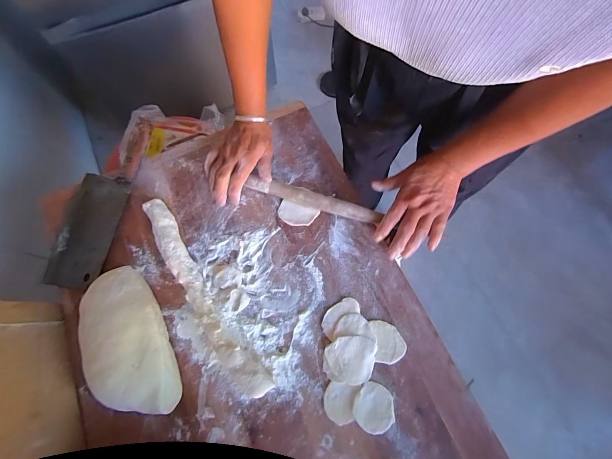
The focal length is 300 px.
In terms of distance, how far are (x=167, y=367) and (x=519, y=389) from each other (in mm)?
1072

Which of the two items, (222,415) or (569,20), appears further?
(222,415)

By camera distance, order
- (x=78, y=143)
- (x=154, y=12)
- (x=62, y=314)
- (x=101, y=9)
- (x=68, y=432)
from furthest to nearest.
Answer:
1. (x=78, y=143)
2. (x=154, y=12)
3. (x=101, y=9)
4. (x=62, y=314)
5. (x=68, y=432)

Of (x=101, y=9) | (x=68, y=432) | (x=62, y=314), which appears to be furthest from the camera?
(x=101, y=9)

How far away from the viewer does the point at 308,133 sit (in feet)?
1.80

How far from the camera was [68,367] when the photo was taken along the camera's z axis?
0.43 metres

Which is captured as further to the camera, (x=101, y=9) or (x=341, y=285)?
(x=101, y=9)

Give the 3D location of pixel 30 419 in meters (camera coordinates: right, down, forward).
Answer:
(-0.330, 0.227, 0.364)

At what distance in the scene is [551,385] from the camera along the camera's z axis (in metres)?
0.95

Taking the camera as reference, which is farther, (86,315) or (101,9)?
(101,9)

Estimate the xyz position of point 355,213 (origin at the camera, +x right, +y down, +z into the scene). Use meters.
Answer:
(0.077, -0.024, 0.472)

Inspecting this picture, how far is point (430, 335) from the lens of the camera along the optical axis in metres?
0.43

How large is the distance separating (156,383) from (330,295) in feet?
0.84

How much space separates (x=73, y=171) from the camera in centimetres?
108.3

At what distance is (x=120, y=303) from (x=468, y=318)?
1028 millimetres

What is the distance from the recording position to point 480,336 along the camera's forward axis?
3.306 feet

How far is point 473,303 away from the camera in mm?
1041

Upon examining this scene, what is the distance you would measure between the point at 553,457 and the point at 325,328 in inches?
38.69

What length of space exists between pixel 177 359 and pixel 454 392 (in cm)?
38.2

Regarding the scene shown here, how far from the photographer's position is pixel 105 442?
1.318ft

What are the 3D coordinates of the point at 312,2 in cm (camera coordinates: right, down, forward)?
(2.9, -102.1, 137.1)

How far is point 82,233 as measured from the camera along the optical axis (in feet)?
1.61

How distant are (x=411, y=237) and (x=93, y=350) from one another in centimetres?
45.4
